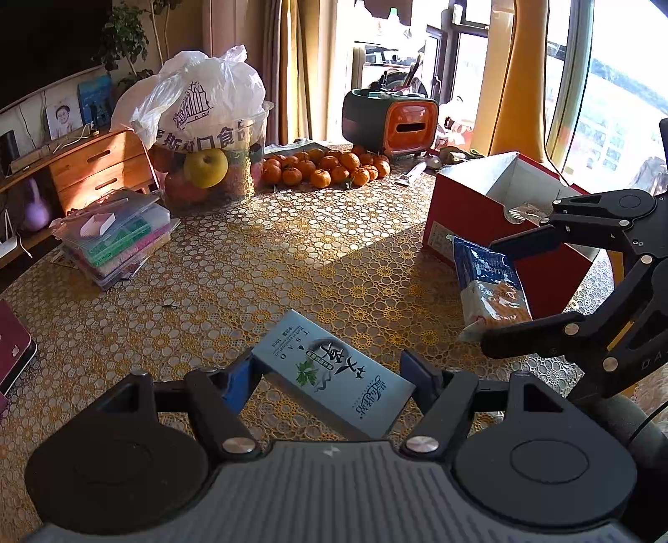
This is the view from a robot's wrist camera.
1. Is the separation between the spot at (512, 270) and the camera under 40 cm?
Yes
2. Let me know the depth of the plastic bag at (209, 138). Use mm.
368 mm
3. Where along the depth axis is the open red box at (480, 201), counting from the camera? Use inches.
12.0 in
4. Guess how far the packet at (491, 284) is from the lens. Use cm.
16.0 cm
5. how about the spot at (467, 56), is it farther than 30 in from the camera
Yes
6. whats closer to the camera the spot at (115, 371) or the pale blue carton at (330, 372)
The pale blue carton at (330, 372)
